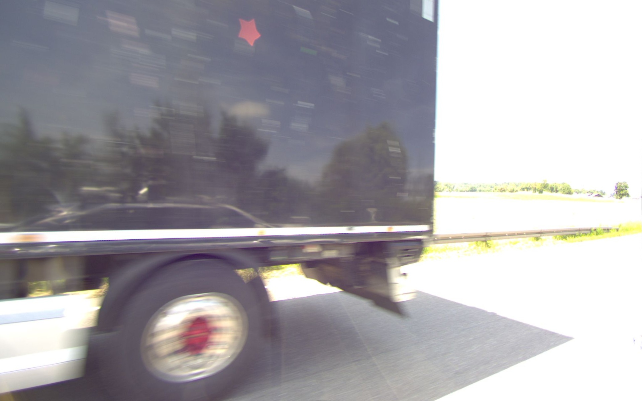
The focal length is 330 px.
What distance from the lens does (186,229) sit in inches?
85.3

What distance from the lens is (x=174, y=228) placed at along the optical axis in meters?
2.17

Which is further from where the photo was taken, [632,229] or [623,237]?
[632,229]

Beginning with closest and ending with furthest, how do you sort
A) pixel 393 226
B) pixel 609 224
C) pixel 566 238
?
pixel 393 226 → pixel 566 238 → pixel 609 224

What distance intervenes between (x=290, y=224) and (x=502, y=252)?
9.51 m

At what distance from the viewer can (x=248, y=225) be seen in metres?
2.49

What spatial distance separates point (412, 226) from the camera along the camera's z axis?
11.2 feet

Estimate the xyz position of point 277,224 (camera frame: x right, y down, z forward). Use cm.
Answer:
(-37, 16, 259)

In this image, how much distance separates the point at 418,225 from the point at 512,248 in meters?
9.34

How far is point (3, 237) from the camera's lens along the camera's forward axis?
1730 millimetres

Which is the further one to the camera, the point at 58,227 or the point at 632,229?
the point at 632,229

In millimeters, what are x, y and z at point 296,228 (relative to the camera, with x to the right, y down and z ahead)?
(-222, 205, 2710)

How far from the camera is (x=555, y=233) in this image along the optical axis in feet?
47.8

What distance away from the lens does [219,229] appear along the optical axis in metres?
2.34

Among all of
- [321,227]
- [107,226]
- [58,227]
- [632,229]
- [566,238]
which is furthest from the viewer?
[632,229]

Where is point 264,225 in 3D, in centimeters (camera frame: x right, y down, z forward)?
(-45, 16, 254)

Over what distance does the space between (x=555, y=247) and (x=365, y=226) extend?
11511 millimetres

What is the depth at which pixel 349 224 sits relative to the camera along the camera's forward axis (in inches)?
118

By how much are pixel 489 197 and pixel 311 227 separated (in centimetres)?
238

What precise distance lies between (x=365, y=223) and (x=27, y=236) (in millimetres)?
2386

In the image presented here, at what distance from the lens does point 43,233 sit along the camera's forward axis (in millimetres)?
1807

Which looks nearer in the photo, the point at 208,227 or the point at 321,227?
the point at 208,227

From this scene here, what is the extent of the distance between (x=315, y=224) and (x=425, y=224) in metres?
1.38
